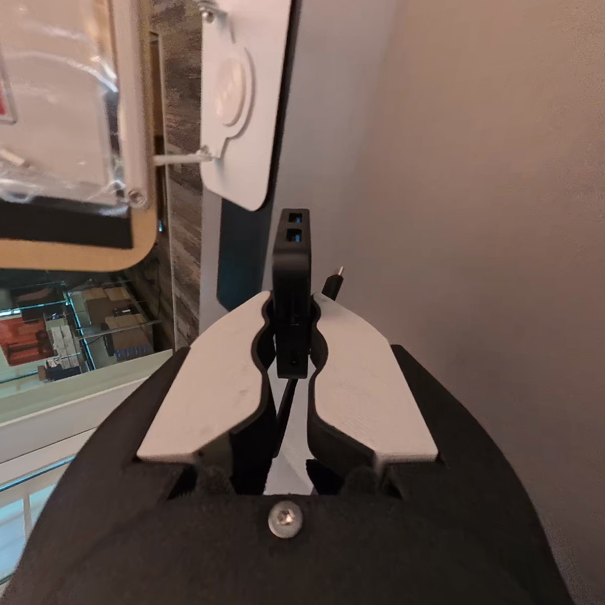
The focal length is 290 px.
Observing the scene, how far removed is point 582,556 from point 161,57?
290.2 cm

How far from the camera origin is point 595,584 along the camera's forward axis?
0.557 feet

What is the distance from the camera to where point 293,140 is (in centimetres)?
29.2

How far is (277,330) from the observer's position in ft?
0.375

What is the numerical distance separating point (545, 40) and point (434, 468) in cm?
20.9

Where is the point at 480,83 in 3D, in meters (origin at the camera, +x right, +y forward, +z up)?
(0.101, 0.175, 0.124)

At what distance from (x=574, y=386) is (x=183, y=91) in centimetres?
245.7

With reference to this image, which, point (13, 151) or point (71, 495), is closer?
point (71, 495)

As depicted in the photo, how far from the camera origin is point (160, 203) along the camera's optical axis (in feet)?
8.632

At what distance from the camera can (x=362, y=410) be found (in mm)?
73

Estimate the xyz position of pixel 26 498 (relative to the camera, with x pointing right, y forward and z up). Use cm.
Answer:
(-225.5, 225.3, -160.2)

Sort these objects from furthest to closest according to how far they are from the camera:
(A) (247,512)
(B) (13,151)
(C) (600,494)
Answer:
(B) (13,151)
(C) (600,494)
(A) (247,512)

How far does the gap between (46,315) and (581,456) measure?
430.6 cm

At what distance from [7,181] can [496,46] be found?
1.099ft

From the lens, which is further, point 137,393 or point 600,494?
point 600,494

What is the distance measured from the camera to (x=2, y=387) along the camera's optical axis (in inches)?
121.00

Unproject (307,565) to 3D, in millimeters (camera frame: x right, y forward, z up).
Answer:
(1, 42, -40)

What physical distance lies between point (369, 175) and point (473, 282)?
4.47 inches

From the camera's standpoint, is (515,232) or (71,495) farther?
(515,232)

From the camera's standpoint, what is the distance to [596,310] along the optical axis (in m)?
0.153

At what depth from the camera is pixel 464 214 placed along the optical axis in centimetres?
19.1

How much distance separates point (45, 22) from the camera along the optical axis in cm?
19.0

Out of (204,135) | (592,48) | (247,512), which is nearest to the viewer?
(247,512)
